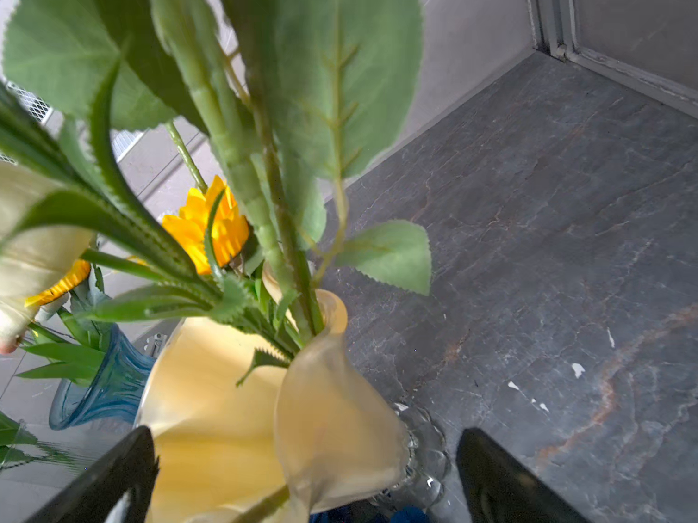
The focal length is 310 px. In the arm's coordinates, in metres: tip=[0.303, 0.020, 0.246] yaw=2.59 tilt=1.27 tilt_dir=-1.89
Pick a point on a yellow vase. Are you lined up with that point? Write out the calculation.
Yellow vase: pixel (305, 429)
Where the gripper would land if lowered straight down: (498, 515)
Gap right in the image ≈ -0.021 m
Gap up in the image ≈ 0.012 m
Image right, in the arm's axes = (cos(yaw), sin(yaw)) = (cos(2.59), sin(2.59)) = (-0.852, 0.524)
Image up, in the arm's axes = (-sin(yaw), cos(yaw)) = (-0.524, -0.852)
Move = gap right × image right + gap up × image up = -0.021 × (-0.852, 0.524) + 0.012 × (-0.524, -0.852) = (0.012, -0.021) m
Goal = tip + move = (0.303, 0.020) + (0.012, -0.021) = (0.315, -0.001) m
Length of the move = √(0.012² + (-0.021)²) = 0.024 m
Lined up (within 0.02 m)? 0.024 ≥ 0.02, so no
